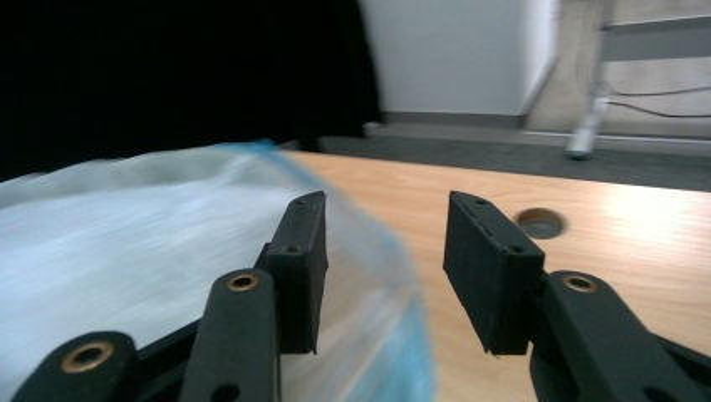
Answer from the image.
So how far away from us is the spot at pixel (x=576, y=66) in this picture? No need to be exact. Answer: 210 centimeters
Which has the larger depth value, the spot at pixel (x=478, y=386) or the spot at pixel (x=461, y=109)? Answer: The spot at pixel (x=461, y=109)
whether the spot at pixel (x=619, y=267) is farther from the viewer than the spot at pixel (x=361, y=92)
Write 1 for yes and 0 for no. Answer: 0
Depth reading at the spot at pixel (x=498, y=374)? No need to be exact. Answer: 27 centimeters
